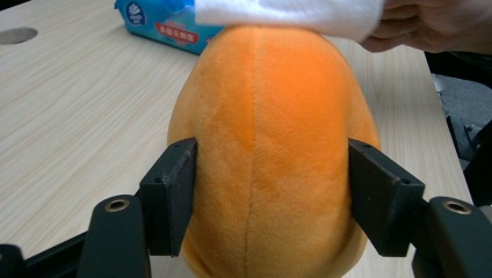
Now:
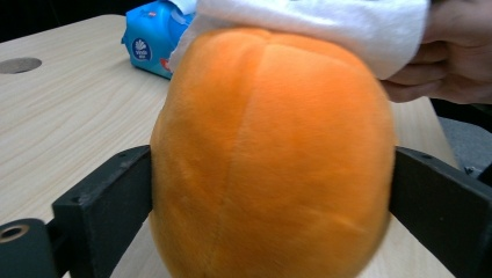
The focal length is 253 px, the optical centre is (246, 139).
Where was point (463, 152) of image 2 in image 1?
[464, 111]
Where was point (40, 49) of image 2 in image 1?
[34, 18]
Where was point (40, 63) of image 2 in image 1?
[35, 32]
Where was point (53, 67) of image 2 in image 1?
[50, 36]
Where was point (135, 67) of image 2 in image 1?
[131, 33]
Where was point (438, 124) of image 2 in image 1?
[430, 78]
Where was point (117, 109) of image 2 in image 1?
[118, 75]
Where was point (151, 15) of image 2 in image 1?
out of view
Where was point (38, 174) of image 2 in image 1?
[53, 136]
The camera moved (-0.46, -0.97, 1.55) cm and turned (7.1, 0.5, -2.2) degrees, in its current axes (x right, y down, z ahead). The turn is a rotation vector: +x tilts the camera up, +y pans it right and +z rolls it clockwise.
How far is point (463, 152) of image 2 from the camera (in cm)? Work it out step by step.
Same point in image 1: (464, 111)
Lens distortion: small
Without the rotation = (464, 111) rotated by (-7.1, -0.5, 2.2) degrees = (460, 151)
Disparity in x = 460 - 463 = -3 px, too small to triangulate
Depth by eye: about 135.3 cm
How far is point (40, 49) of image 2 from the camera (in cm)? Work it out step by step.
Same point in image 1: (34, 18)
Lens distortion: small
Without the rotation = (34, 18) rotated by (-7.1, -0.5, 2.2) degrees = (45, 46)
Disparity in x = 45 - 40 = 5 px, too small to triangulate
Depth by eye: about 36.0 cm
